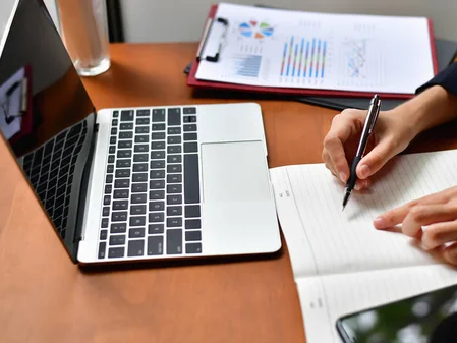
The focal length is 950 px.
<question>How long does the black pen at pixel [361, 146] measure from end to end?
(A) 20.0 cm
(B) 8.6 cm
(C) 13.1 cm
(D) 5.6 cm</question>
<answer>C</answer>
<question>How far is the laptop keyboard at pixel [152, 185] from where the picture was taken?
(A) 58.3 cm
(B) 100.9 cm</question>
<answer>B</answer>
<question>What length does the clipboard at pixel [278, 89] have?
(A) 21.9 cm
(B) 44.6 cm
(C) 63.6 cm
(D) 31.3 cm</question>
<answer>D</answer>
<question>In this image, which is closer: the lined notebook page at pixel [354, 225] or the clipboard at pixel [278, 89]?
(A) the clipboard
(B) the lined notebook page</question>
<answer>B</answer>
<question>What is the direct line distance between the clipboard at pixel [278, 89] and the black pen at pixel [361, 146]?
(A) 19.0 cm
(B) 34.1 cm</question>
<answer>A</answer>
